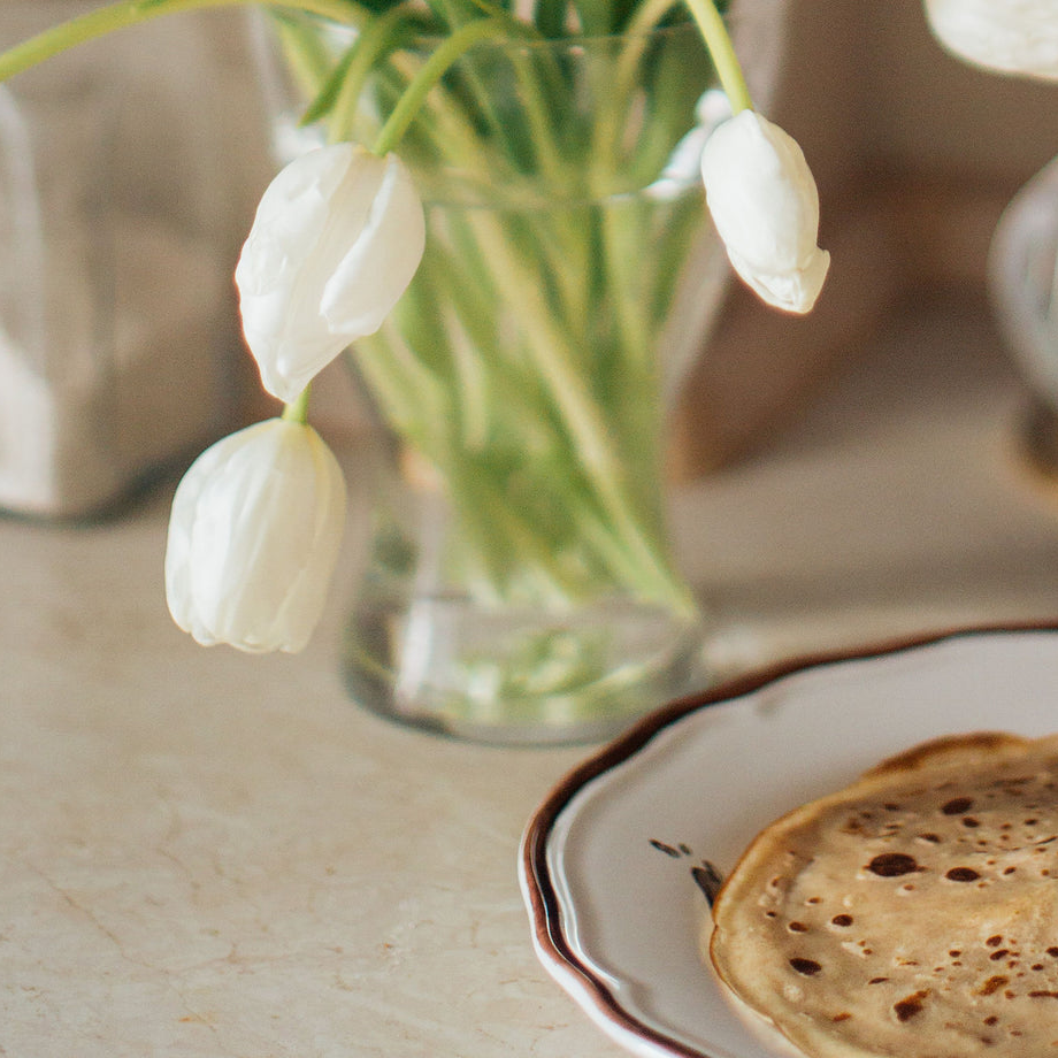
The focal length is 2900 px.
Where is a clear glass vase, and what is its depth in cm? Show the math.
Location: (535, 388)
Edges: (510, 737), (561, 45)
Size in the image = √((561 − 510)² + (737 − 45)²) = 694 px
Real size ≈ 18.8 cm
Depth = focal length × real size ÷ size in the image = 2900 × 18.8 ÷ 694 = 78.6 cm
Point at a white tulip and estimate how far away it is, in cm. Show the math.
Location: (326, 261)
Edges: (267, 388), (376, 158)
Size in the image = √((376 − 267)² + (388 − 158)²) = 255 px
Real size ≈ 5.6 cm
Depth = focal length × real size ÷ size in the image = 2900 × 5.6 ÷ 255 = 63.7 cm
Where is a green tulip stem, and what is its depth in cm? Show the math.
Location: (429, 81)
Edges: (373, 151), (482, 20)
Size in the image = √((482 − 373)² + (151 − 20)²) = 170 px
Real size ≈ 4.0 cm
Depth = focal length × real size ÷ size in the image = 2900 × 4.0 ÷ 170 = 68.2 cm
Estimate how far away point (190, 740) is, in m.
0.82
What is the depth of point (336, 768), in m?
0.80
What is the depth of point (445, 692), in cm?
82.0
